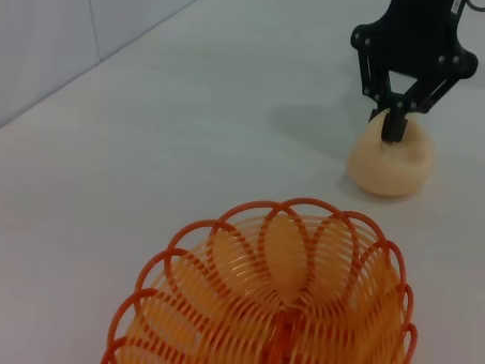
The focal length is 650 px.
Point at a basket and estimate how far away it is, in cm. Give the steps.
Location: (294, 281)
Edges: (137, 281), (405, 281)
Span in pixels = 405 − 137 = 268 px
True span ≈ 15.4 cm
Distance = focal length × true span / span in pixels = 650 × 15.4 / 268 = 37.4 cm
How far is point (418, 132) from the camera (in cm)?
43.9
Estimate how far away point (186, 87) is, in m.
0.611
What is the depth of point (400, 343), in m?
0.337
